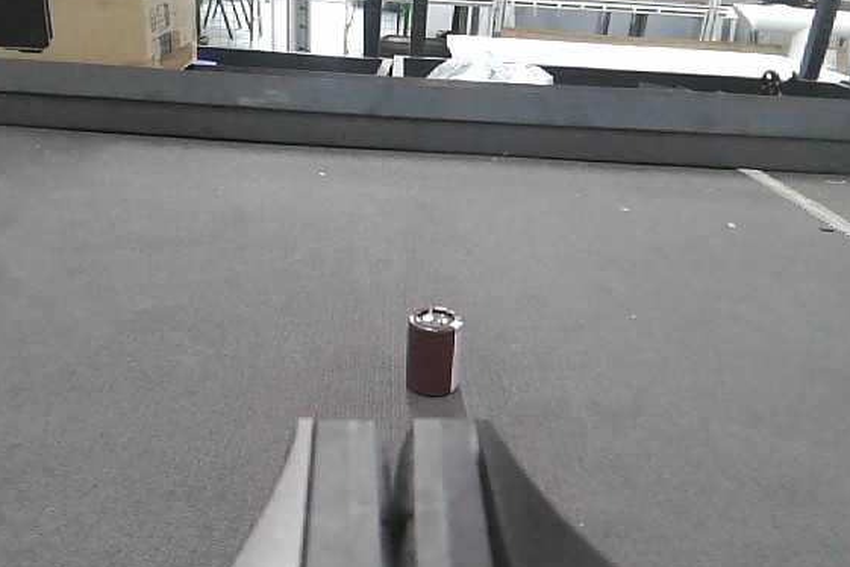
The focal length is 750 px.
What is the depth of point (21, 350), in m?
0.434
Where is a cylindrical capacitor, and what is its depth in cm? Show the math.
Pixel: (432, 326)
Opposite edges: (431, 396), (436, 307)
Span in pixels = sqrt((436 - 431)**2 + (396 - 307)**2) = 89 px
True span ~ 5.0 cm
Depth = focal length * true span / span in pixels = 750 * 5.0 / 89 = 42.1 cm
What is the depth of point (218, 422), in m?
0.383
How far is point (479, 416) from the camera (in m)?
0.405
